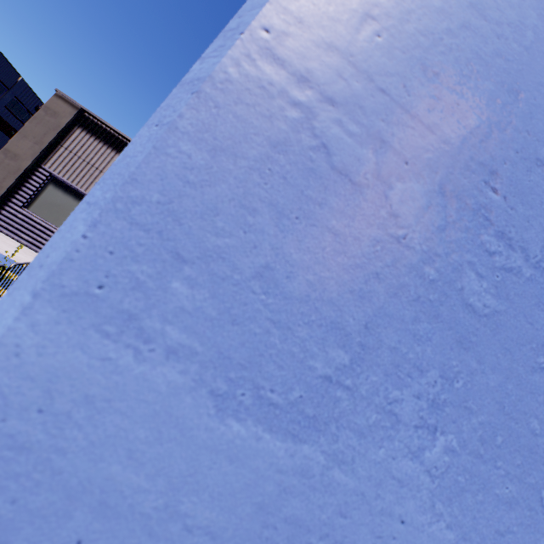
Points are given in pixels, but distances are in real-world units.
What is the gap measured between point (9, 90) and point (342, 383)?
53.8 metres

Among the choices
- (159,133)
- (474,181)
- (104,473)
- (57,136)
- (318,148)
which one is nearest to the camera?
(104,473)

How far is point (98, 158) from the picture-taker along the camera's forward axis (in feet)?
32.1

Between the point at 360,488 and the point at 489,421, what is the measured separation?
0.81 ft

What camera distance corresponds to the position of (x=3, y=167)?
890 centimetres

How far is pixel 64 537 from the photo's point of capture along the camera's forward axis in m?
0.30

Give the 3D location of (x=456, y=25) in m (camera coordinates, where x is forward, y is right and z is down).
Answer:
(0.51, 0.34, -0.46)

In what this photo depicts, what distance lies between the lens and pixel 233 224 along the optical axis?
375 mm

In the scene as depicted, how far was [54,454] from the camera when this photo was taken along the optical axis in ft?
1.00

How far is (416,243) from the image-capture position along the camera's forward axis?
444 mm

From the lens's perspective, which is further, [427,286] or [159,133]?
[427,286]

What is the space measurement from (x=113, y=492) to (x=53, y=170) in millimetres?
12327

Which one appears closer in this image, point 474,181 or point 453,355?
point 453,355

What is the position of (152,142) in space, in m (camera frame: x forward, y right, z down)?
(0.37, -0.16, -0.17)

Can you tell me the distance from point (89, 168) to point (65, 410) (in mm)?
11929

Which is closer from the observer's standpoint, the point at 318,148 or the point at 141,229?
the point at 141,229

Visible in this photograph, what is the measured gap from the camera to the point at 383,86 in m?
0.46

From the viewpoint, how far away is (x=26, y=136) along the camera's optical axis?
914 cm

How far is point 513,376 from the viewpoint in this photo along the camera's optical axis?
18.3 inches

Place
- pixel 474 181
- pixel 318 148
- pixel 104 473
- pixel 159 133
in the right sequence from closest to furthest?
1. pixel 104 473
2. pixel 159 133
3. pixel 318 148
4. pixel 474 181

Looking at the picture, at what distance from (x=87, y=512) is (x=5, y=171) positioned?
1262 cm

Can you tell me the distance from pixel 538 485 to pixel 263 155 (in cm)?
70

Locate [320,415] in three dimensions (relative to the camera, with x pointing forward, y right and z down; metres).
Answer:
(0.38, 0.07, 0.20)
